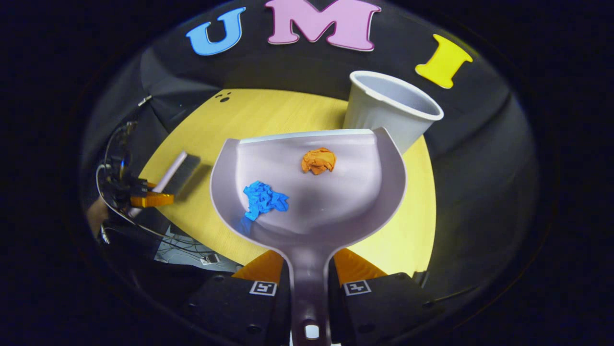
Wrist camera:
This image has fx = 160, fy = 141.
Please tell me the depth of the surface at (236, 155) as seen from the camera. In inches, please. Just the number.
7.1
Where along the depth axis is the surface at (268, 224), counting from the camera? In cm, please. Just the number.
14.9
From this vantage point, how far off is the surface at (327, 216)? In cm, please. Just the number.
14.9
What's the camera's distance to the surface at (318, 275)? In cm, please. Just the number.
8.5
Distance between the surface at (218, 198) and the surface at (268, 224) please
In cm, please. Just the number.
6.0
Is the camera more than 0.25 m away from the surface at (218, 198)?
no
